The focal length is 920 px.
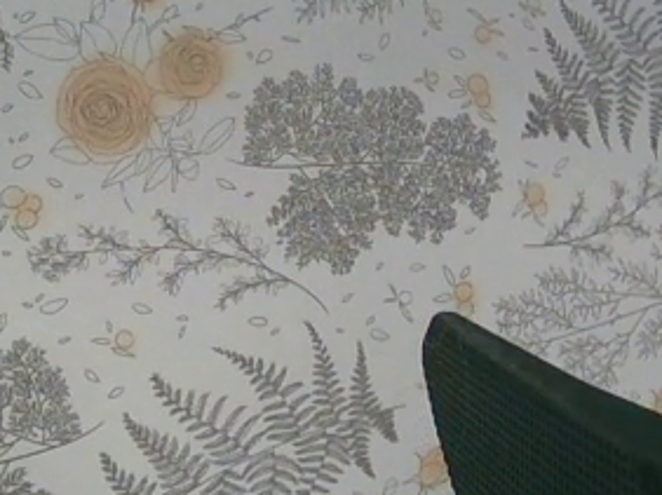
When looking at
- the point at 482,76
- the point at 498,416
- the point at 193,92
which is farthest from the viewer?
the point at 482,76

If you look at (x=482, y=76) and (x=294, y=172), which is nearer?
(x=294, y=172)

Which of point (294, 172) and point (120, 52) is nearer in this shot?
point (120, 52)

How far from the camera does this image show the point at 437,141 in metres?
0.43

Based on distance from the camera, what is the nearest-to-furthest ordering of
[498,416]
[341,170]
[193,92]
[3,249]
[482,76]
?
[498,416], [3,249], [193,92], [341,170], [482,76]

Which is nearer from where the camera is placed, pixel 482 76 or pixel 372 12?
pixel 372 12

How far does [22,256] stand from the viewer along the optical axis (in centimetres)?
34.1

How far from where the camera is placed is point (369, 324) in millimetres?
418

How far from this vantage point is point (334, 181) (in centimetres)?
40.7

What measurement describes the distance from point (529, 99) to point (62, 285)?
24.0 cm

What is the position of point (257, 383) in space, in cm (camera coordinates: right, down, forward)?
(-3.2, 5.7, 39.1)

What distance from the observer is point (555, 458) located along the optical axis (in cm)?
10.7

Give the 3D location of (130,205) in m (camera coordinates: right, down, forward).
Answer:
(-0.080, -0.017, 0.362)

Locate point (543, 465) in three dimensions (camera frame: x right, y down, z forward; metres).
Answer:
(0.023, 0.024, 0.110)

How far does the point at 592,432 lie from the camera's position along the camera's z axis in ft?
0.33

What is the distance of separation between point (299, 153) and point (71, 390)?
138mm

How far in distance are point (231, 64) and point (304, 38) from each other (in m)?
0.04

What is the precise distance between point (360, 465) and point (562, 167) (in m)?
0.17

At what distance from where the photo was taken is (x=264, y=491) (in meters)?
0.39

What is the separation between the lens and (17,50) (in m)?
0.34

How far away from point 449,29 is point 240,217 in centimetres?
13.5

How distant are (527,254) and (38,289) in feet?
0.77

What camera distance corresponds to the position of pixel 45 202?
0.34m
